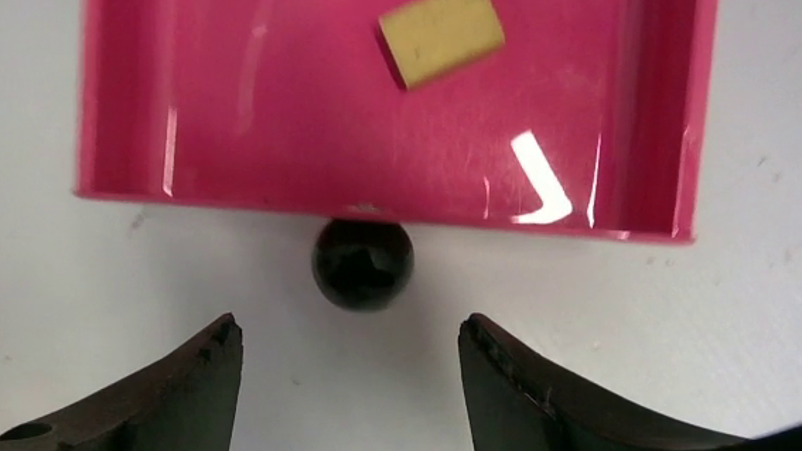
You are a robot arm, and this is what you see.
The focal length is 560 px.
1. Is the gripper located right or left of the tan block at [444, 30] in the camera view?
left
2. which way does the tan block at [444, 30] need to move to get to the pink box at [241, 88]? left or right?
left
